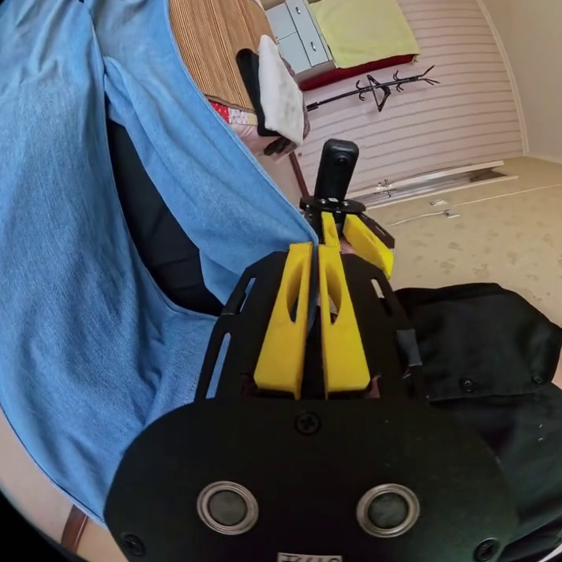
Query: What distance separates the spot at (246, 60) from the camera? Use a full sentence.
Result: The distance between the lens and the spot at (246, 60) is 0.570 m.
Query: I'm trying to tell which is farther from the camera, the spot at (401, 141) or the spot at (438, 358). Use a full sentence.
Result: Between the spot at (438, 358) and the spot at (401, 141), the one that lies farther from the camera is the spot at (401, 141).
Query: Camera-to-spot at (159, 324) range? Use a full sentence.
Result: The distance between the camera and the spot at (159, 324) comes out to 0.229 m.
